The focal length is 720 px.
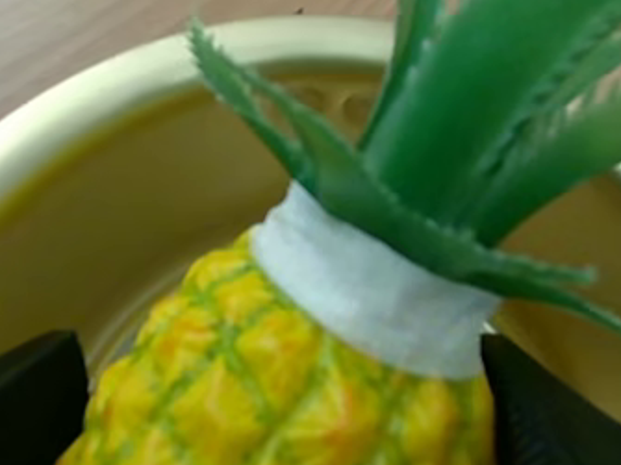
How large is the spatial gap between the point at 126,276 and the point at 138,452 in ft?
0.290

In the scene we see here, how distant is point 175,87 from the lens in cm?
13.0

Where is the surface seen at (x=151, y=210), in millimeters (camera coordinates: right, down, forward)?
(-33, -5, 154)

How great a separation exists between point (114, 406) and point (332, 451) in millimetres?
29

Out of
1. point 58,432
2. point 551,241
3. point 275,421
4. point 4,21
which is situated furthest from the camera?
point 4,21

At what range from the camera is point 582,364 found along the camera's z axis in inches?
6.61

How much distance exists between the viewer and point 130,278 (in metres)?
0.168

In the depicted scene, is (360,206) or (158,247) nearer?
(360,206)

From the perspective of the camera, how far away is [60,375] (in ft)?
0.361

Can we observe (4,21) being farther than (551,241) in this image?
Yes

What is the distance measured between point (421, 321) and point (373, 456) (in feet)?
0.054

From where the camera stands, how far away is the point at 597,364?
0.163m

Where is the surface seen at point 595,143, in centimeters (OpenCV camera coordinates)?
(3.2, -1.0, 7.8)

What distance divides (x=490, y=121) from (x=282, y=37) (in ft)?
0.215

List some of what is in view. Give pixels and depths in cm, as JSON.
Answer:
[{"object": "gold pot", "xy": [39, 136], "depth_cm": 12.2}, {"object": "yellow plastic pineapple", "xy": [317, 367], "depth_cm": 8.3}]

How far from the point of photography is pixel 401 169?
0.277 ft

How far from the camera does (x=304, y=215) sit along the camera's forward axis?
9.0cm

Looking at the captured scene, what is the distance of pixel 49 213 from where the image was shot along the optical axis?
130 millimetres
